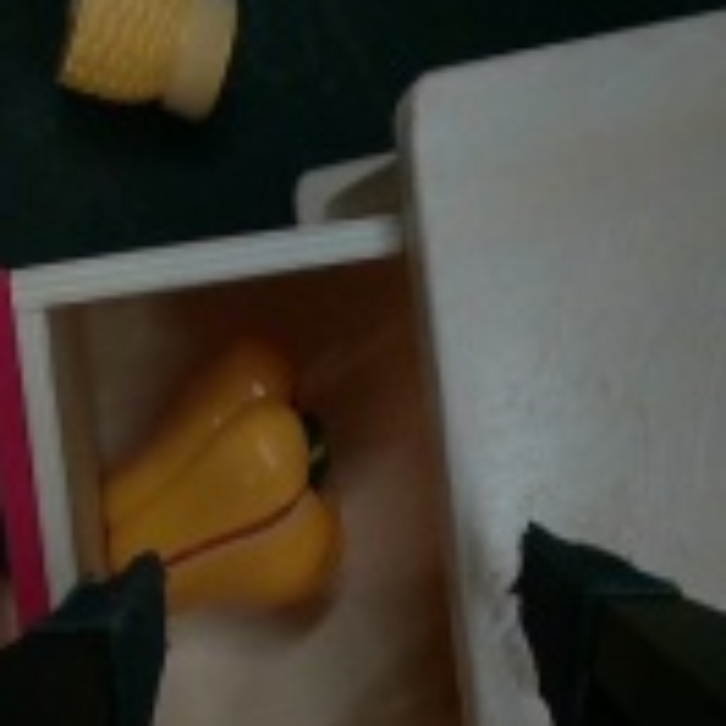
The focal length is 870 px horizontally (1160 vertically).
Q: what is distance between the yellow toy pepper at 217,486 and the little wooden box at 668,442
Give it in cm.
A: Straight line: 10.1 centimeters.
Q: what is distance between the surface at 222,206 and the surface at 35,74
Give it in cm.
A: Straight line: 5.6 centimeters.
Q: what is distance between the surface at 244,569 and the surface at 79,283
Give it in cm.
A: Straight line: 7.5 centimeters.
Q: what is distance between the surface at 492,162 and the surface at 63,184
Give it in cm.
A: Straight line: 12.7 centimeters.
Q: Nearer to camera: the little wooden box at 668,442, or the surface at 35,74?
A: The little wooden box at 668,442, it seems.
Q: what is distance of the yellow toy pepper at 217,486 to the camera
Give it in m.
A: Maybe 0.206 meters.
